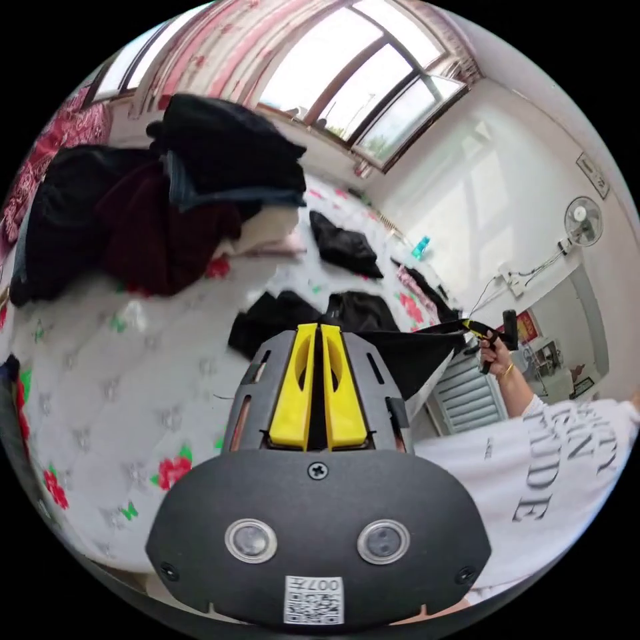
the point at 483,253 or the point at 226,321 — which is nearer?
the point at 226,321

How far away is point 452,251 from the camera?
157.6cm

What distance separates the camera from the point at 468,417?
1598 mm

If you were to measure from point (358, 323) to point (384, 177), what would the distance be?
2.328 m

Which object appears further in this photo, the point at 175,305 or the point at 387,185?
the point at 387,185

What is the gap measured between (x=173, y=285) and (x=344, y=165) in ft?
7.514

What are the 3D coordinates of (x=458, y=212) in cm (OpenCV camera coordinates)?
(138.4, -116.1, 140.4)

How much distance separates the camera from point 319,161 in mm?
1560

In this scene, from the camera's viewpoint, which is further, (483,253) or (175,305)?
(483,253)

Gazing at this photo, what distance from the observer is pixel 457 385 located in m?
1.664

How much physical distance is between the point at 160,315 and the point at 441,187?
8.034 feet

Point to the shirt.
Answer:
(413, 353)

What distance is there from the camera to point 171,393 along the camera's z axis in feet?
0.886

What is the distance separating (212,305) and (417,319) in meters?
0.997

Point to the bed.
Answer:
[100,387]

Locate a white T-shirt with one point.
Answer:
(533, 460)

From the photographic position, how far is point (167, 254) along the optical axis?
0.333 m

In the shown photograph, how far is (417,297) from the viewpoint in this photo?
1151 mm

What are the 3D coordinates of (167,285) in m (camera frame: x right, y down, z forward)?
(-0.355, -0.093, 0.337)

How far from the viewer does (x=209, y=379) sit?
1.067 feet
